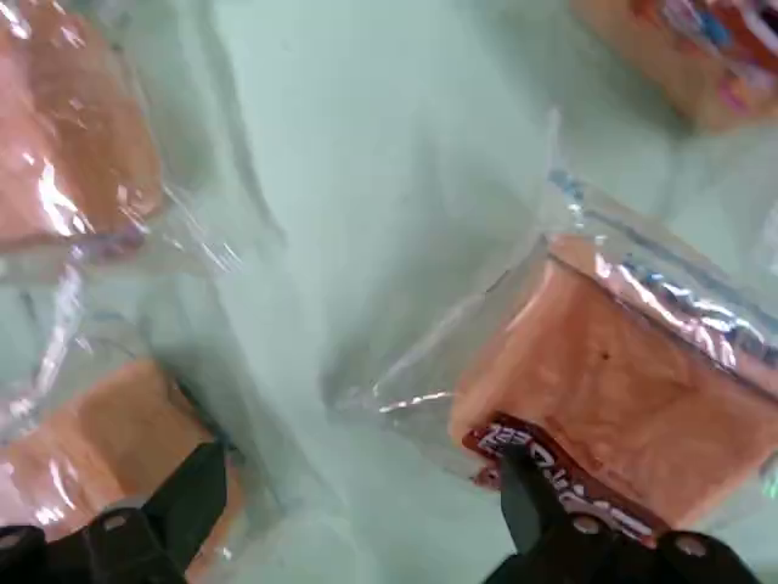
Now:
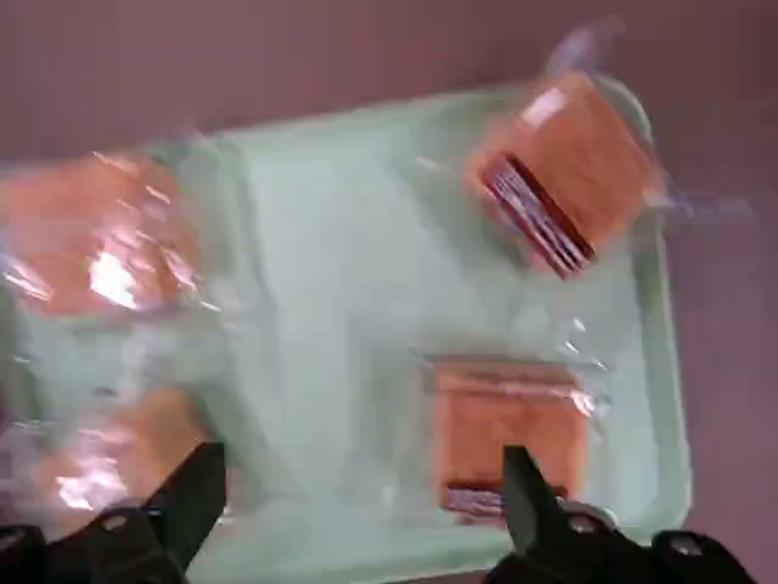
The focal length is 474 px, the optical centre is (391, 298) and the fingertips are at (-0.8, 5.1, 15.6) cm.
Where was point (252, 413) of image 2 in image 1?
[251, 379]
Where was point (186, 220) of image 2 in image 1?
[119, 91]
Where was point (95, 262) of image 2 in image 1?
out of view
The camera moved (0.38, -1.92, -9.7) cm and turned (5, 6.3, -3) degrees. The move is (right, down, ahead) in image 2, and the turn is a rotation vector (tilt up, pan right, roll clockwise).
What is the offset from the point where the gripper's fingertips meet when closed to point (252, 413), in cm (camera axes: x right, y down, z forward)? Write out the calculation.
Same point in image 1: (251, 379)
Lens distortion: small
Corrected for the turn = (251, 379) rotated by (-5, -6.3, 3) degrees = (183, 417)
Parallax in x = 183 − 252 = -69 px
Pixels from centre = 183 − 391 = -208 px
Depth = (focal length × move right − pixels from centre × move ahead) ÷ parallax = (474 × 0.38 − (-208) × (-9.7)) ÷ (-69) = (180.12 − 2017.6) ÷ (-69) = -1837.48 ÷ (-69) = 26.6 cm
Right of the camera = (x − centre x) × depth ÷ focal length = (252 − 391) × 26.6 ÷ 474 = -7.8 cm
Down from the camera = (y − centre y) × depth ÷ focal length = (413 − 298) × 26.6 ÷ 474 = 6.5 cm
Offset = (right, down, depth) − fingertips = (-7.8, 6.5, 26.6) − (-0.8, 5.1, 15.6) = (-7.0, 1.4, 11.0) cm
Between the fingers? no
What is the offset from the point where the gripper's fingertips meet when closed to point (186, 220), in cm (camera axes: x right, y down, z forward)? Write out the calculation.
Same point in image 1: (119, 91)
Lens distortion: small
Corrected for the turn = (119, 91) rotated by (-5, -6.3, 3) degrees = (67, 110)
Parallax in x = 67 − 186 = -119 px
Pixels from centre = 67 − 391 = -324 px
Depth = (focal length × move right − pixels from centre × move ahead) ÷ parallax = (474 × 0.38 − (-324) × (-9.7)) ÷ (-119) = (180.12 − 3142.8) ÷ (-119) = -2962.68 ÷ (-119) = 24.9 cm
Right of the camera = (x − centre x) × depth ÷ focal length = (186 − 391) × 24.9 ÷ 474 = -10.8 cm
Down from the camera = (y − centre y) × depth ÷ focal length = (220 − 298) × 24.9 ÷ 474 = -4.1 cm
Offset = (right, down, depth) − fingertips = (-10.8, -4.1, 24.9) − (-0.8, 5.1, 15.6) = (-10.0, -9.2, 9.3) cm
Between the fingers? no
